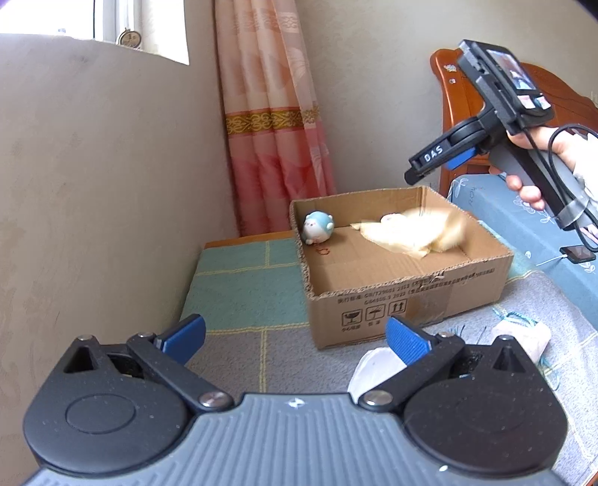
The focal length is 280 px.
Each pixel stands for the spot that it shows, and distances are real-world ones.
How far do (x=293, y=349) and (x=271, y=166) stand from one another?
651 mm

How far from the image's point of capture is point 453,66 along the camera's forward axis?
92.1 cm

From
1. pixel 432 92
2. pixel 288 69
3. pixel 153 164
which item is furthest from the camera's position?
pixel 432 92

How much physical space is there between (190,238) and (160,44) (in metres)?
0.43

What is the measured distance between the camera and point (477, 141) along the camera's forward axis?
17.3 centimetres

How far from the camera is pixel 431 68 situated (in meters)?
1.02

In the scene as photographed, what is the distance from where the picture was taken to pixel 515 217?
72.5cm

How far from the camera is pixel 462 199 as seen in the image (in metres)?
1.03

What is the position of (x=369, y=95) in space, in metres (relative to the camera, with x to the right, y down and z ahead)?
(0.337, -0.710, 1.098)

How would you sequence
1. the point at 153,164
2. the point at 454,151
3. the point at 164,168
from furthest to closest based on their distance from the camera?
1. the point at 164,168
2. the point at 153,164
3. the point at 454,151

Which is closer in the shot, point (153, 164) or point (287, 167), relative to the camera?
point (153, 164)

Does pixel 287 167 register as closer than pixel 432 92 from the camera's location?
Yes

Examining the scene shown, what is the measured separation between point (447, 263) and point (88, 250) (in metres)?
0.43

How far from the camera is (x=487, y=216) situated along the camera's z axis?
0.87m

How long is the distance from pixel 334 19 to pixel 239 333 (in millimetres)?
1298

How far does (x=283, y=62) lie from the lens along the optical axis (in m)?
0.70

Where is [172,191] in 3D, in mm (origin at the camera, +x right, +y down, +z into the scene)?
(-192, -91, 395)

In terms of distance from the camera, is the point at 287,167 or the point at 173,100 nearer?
the point at 173,100

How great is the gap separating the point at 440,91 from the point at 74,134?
1454 mm

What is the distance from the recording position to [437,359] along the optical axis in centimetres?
7.3

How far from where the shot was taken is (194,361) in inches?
11.15

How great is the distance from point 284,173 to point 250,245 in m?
0.42

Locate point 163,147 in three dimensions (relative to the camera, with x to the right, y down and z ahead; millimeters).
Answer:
(-199, -155, 366)
